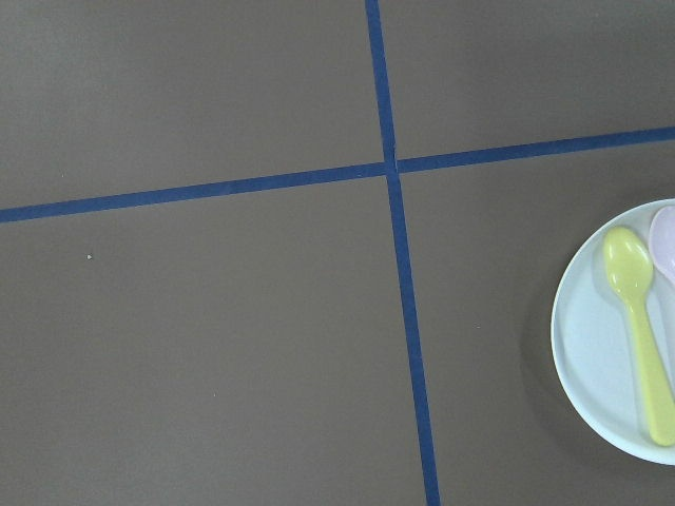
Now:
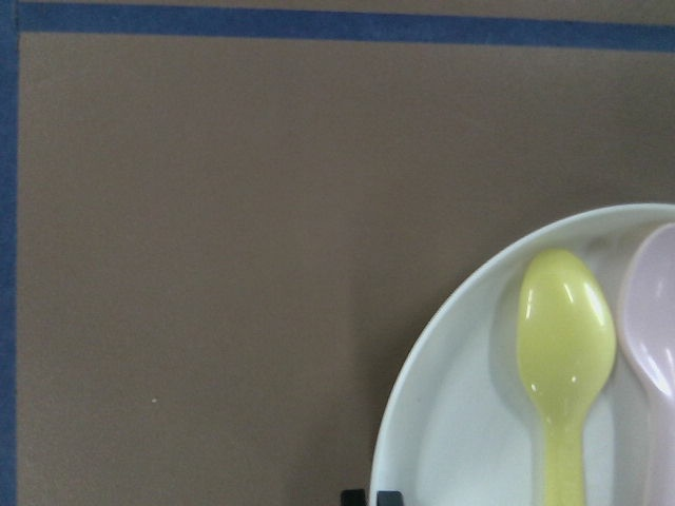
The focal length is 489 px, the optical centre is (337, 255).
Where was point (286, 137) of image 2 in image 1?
[521, 203]
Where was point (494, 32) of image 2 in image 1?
[613, 140]
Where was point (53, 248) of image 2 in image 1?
[424, 266]
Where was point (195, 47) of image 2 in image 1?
[475, 169]
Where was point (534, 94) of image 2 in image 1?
[636, 166]
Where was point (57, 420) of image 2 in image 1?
[435, 341]
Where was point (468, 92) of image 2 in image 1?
[604, 170]
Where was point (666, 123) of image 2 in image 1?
out of view
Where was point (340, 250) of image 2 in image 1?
[552, 251]
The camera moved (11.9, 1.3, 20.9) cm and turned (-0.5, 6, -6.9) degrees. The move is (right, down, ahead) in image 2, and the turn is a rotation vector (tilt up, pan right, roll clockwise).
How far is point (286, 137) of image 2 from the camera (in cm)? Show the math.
Match in image 1: (521, 203)
Lens distortion: small
With the camera's turn undone = (521, 203) rotated by (0.5, -6, 6.9) degrees = (470, 219)
Shift in x = 470 - 286 = 184 px
Pixels from centre = 470 - 337 = 133 px
Depth = (focal length · move right - pixels from centre · move ahead) / shift = (489 · 11.9 - 133 · 20.9) / 184 = (5819.1 - 2779.7) / 184 = 3039.4 / 184 = 16.5 cm
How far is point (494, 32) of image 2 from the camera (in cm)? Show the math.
Match in image 1: (613, 140)
Lens distortion: small
With the camera's turn undone = (613, 140) rotated by (0.5, -6, 6.9) degrees = (561, 171)
Shift in y = 171 - 32 = 139 px
Pixels from centre = 171 - 255 = -84 px
Depth = (focal length · move down - pixels from centre · move ahead) / shift = (489 · 1.3 - (-84) · 20.9) / 139 = (635.7 - (-1755.6)) / 139 = 2391.3 / 139 = 17.2 cm
